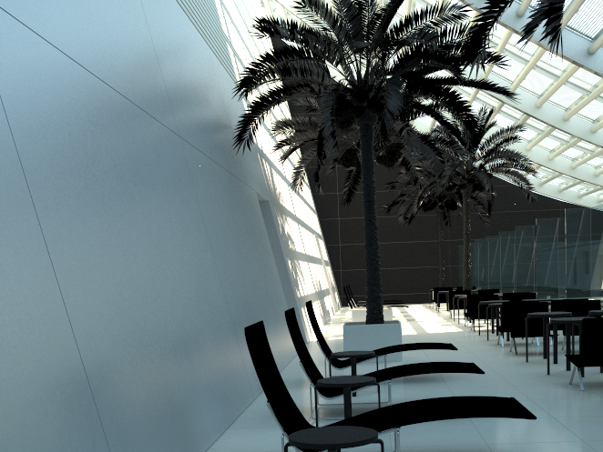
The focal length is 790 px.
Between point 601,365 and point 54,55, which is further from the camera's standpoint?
point 601,365

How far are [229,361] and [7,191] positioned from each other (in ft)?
15.6

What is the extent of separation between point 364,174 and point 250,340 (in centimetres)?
874

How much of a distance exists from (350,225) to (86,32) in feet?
104

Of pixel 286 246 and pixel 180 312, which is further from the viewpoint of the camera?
pixel 286 246

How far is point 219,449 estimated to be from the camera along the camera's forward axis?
684cm

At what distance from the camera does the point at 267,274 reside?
14.3 m

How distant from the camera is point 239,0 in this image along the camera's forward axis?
25934 millimetres

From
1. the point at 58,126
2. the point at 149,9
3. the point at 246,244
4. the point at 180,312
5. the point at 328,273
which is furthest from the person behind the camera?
the point at 328,273

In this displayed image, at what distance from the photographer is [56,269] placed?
4.85 meters

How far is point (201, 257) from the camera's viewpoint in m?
9.09

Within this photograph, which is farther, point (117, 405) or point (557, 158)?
point (557, 158)

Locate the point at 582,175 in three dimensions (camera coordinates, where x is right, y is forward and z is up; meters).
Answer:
(11.01, 31.41, 1.97)

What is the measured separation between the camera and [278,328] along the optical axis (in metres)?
13.7

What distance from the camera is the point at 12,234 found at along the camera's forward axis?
4.41 meters

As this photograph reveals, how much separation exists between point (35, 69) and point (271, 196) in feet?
44.2

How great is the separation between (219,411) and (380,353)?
361 centimetres

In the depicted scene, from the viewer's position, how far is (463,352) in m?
14.3

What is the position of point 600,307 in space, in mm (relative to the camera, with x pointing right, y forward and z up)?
(5348, 13900, -1423)

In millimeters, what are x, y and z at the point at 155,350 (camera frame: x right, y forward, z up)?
(-1151, 6262, -977)

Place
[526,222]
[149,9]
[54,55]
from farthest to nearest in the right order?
[526,222], [149,9], [54,55]

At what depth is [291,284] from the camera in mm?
18029

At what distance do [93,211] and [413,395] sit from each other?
504 centimetres
